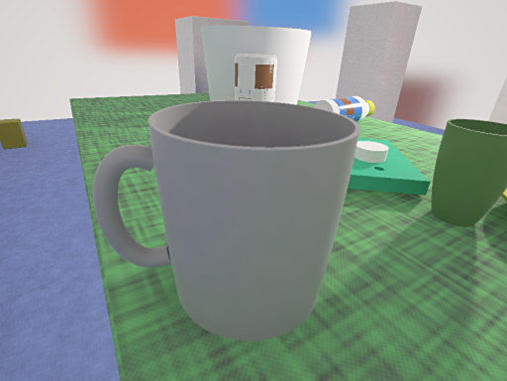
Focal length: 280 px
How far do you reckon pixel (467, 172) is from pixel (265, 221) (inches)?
about 7 inches
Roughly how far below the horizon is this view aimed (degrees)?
about 27°
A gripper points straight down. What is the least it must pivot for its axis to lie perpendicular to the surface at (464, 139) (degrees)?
about 89°
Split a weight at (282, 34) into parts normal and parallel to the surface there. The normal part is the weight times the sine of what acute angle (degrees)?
about 4°
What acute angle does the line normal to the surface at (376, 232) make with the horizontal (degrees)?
about 90°
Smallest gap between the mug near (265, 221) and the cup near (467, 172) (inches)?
about 5 inches
